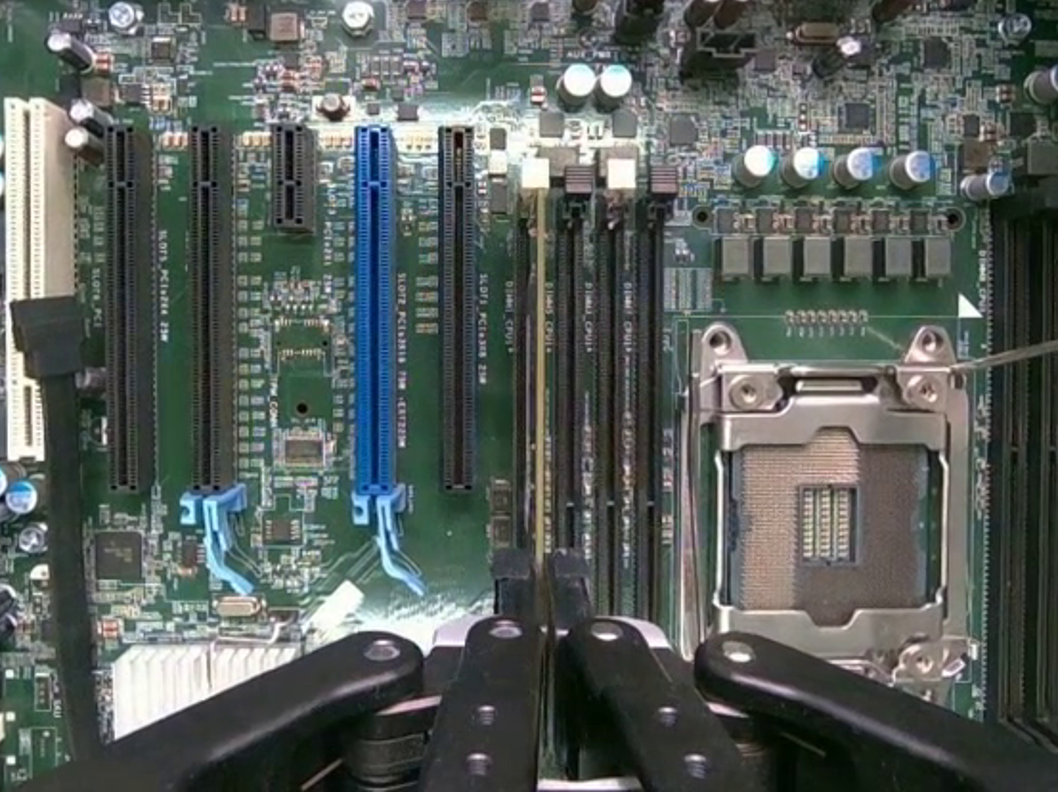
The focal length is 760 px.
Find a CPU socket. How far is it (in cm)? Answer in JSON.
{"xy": [835, 515], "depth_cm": 19.3}
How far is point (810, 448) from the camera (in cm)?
19.2
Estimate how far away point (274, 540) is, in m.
0.191
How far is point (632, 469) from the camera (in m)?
0.192
